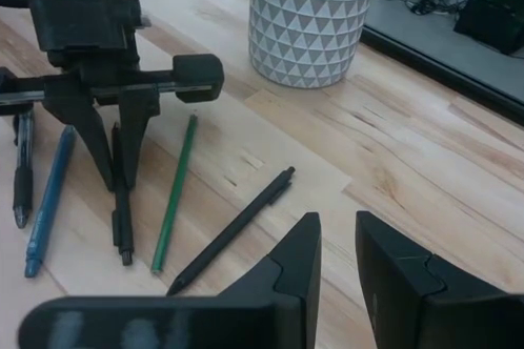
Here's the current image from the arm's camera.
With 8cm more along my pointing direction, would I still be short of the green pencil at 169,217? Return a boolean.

true

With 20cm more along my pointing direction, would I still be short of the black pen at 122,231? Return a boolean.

false

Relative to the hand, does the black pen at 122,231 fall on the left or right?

left

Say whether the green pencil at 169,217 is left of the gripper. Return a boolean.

true

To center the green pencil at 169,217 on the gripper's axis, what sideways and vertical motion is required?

left by 11.7cm, down by 7.7cm

